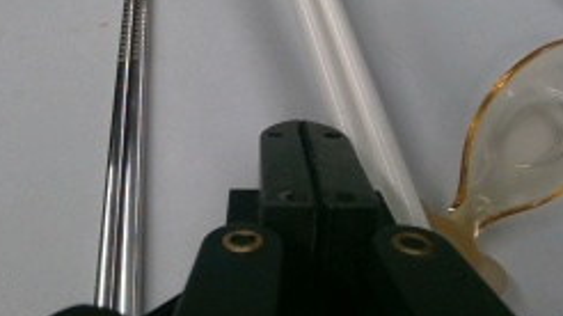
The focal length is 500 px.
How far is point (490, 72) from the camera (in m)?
0.124
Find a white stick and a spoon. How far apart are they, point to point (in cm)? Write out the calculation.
White stick: pixel (351, 97), depth ≈ 12.1 cm
Spoon: pixel (557, 111), depth ≈ 11.8 cm
Gap across the image ≈ 4.9 cm
Depth gap = 12.1 − 11.8 = 0.3 cm
Straight-line distance = √(gap across the image² + depth gap²) = √(4.9² + 0.3²) = 4.9 cm
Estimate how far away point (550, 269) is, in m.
0.105
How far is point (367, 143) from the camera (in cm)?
10.8
